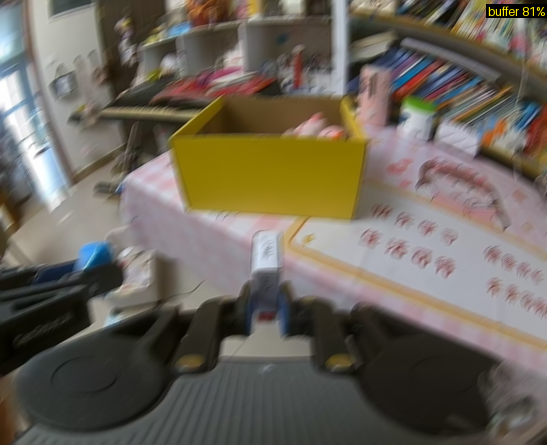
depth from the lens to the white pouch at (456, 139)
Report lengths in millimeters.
488 millimetres
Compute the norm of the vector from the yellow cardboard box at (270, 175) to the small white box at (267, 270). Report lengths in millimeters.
209 millimetres
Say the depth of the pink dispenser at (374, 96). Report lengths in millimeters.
558 millimetres
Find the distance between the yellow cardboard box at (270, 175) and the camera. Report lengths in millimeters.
310 millimetres
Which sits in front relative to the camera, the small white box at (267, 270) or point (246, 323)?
point (246, 323)
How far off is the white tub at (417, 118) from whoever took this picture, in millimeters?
512 millimetres
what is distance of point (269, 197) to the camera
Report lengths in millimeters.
334 millimetres
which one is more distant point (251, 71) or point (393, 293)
point (251, 71)
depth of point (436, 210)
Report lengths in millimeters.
351 millimetres
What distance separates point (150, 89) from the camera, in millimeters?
1036 millimetres
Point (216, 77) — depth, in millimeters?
860 millimetres
